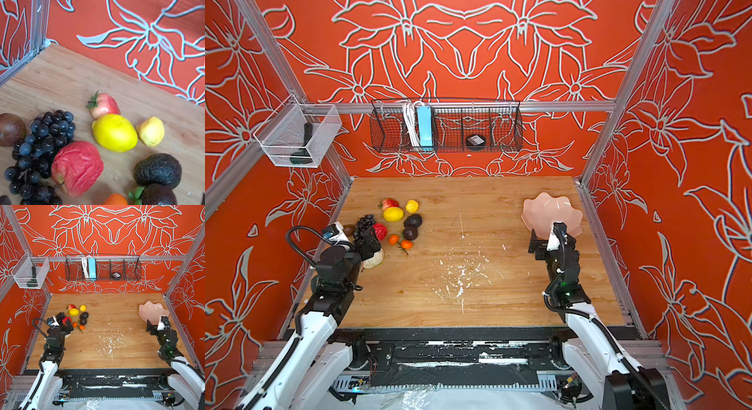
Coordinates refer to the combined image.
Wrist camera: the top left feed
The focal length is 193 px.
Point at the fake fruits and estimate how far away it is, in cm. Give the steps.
Position in the image: (77, 167)
Edges: (59, 151), (94, 182)
Span in pixels = √((94 − 59)² + (182 − 151)²) = 47 px
True span ≈ 6.7 cm
Distance = focal length × true span / span in pixels = 193 × 6.7 / 47 = 27.5 cm
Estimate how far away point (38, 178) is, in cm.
27.4
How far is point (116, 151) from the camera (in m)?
0.360
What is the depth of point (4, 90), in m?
0.409
